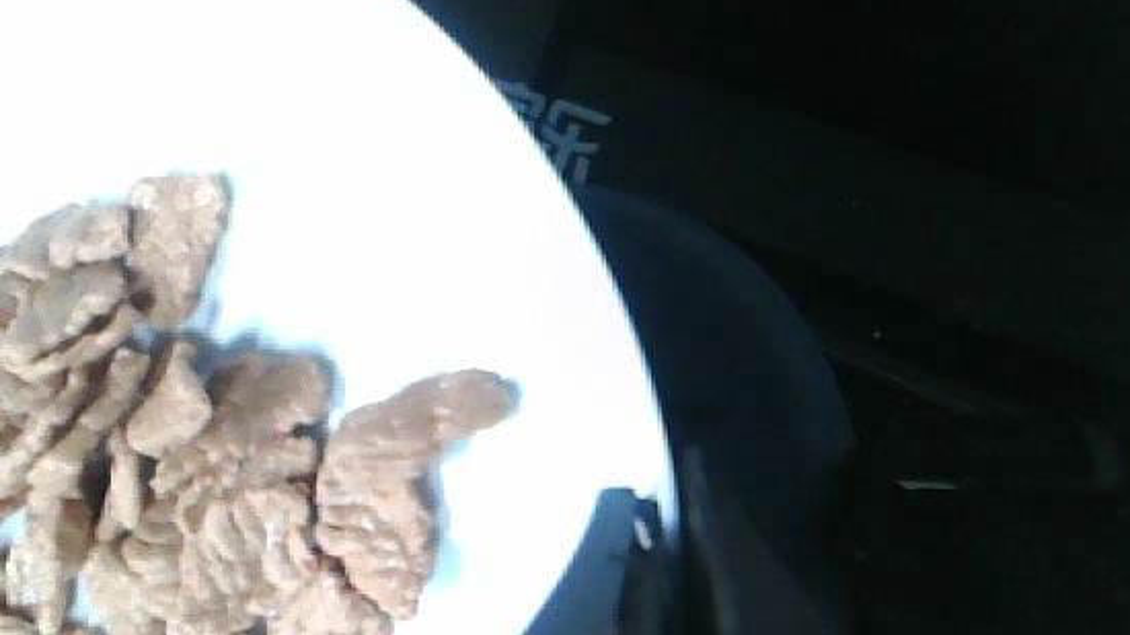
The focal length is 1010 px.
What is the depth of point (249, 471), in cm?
13.8
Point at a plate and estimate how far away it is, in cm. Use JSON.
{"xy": [407, 241], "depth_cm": 13.4}
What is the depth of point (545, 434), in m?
0.128
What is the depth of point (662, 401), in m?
0.176
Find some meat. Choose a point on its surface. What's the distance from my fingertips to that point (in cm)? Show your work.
Where the fingertips would meet: pixel (676, 562), depth ≈ 11.7 cm
Meat: pixel (377, 523), depth ≈ 13.6 cm
Ahead = object depth - fingertip depth = 13.6 - 11.7 = 1.9 cm
Right of the fingertips ≈ -4.0 cm
Down from the fingertips ≈ 0.0 cm
Straight-line distance = √(ahead² + right² + down²) = √(1.9² + (-4.0)² + 0.0²) = 4.4 cm
